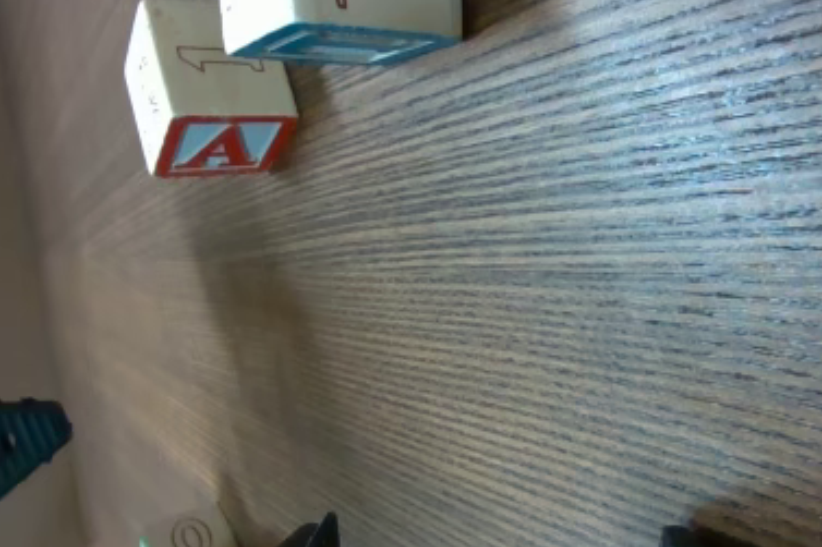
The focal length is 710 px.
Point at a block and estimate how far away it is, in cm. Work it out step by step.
Location: (212, 96)
Edges: (206, 2), (214, 174)
Apparent span = sqrt((214 - 206)**2 + (174 - 2)**2) = 172 px
Actual span ~ 4.0 cm
Distance = focal length * actual span / apparent span = 710 * 4.0 / 172 = 16.5 cm
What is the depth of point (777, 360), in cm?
7.9
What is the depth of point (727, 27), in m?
0.077
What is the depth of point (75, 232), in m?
0.462
